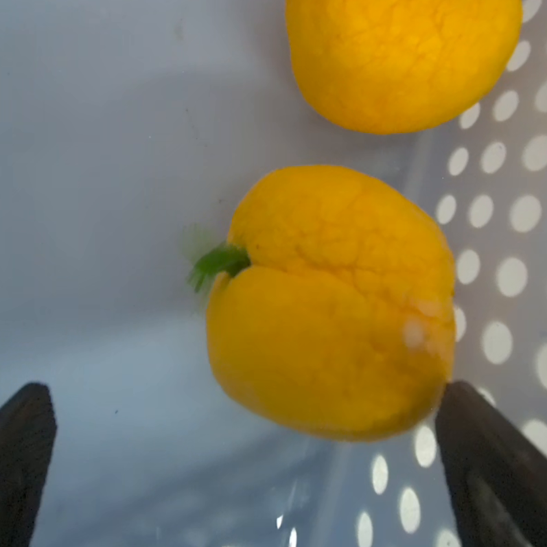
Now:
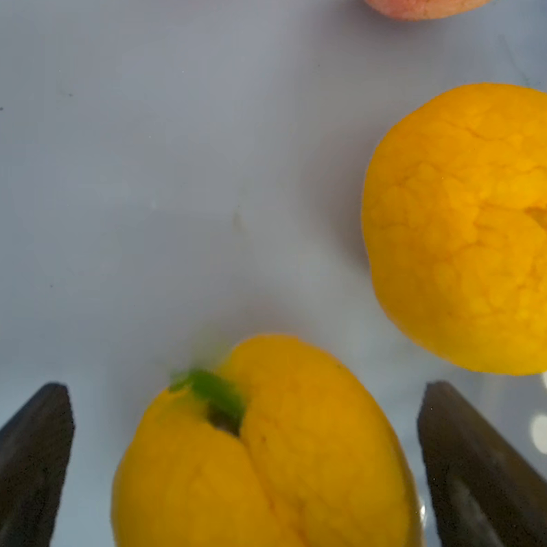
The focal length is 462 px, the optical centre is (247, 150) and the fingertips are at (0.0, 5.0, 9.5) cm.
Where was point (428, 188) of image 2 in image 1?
out of view
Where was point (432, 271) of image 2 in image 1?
[324, 5]
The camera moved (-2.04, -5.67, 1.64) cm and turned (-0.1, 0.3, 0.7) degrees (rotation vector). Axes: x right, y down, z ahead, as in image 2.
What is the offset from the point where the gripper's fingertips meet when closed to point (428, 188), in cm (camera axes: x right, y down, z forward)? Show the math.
In image 1: out of view, so can't triangulate
Estimated depth ≈ 9.7 cm
Right of the camera = (x - centre x) × depth / focal length = (428 - 247) × 9.7 / 462 = 3.8 cm
Down from the camera = (y - centre y) × depth / focal length = (188 - 150) × 9.7 / 462 = 0.8 cm
From the fingertips = (right, down, depth) - fingertips = (3.8, 0.8, 9.7) - (0.0, 5.0, 9.5) = (3.8, -4.2, 0.2) cm
Between the fingers? no
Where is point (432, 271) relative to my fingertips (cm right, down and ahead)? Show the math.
In image 1: (324, 5)
Lens distortion: small
Without the rotation = (324, 5) rotated by (0.1, -0.3, -0.7) degrees = (320, 3)
Shift in y = 3 - 271 = -268 px
Pixels from centre = 3 - 150 = -147 px
Depth = (focal length × move down - pixels from centre × move ahead) / shift = (462 × (-5.67) - (-147) × 1.64) / (-268) = (-2619.54 - (-241.08)) / (-268) = -2378.46 / (-268) = 8.9 cm
Right of the camera = (x - centre x) × depth / focal length = (432 - 247) × 8.9 / 462 = 3.6 cm
Down from the camera = (y - centre y) × depth / focal length = (271 - 150) × 8.9 / 462 = 2.3 cm
From the fingertips = (right, down, depth) - fingertips = (3.6, 2.3, 8.9) - (0.0, 5.0, 9.5) = (3.6, -2.7, -0.6) cm
Between the fingers? no
